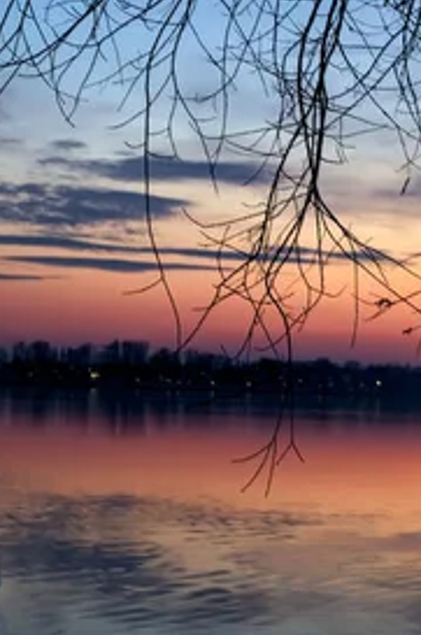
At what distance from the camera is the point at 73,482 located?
3464cm

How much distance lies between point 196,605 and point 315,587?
276 cm

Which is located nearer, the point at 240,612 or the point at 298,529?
the point at 240,612

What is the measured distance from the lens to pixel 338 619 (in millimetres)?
18134

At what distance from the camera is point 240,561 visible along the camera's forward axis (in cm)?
2261

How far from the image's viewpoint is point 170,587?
19808mm

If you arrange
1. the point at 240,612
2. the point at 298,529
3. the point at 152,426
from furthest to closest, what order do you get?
1. the point at 152,426
2. the point at 298,529
3. the point at 240,612

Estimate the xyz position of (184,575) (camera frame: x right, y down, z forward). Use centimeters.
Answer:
(-39, 395, 2089)

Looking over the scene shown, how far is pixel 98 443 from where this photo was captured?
170 ft

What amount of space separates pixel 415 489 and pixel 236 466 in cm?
626

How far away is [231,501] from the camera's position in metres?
31.7

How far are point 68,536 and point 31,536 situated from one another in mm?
663

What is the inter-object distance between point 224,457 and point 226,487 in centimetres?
1069

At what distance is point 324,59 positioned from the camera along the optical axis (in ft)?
20.9

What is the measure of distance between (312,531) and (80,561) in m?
6.79

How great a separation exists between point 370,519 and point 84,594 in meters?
11.8

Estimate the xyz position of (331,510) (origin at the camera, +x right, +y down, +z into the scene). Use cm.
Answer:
(273, 435, 3088)

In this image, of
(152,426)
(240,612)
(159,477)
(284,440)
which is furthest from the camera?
(152,426)

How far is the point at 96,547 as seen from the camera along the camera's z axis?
2333cm

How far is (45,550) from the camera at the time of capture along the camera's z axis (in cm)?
2279

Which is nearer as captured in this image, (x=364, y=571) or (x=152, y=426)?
(x=364, y=571)

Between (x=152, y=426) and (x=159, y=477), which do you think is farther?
(x=152, y=426)

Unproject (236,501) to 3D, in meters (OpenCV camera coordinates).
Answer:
(0.59, 4.26, 31.73)
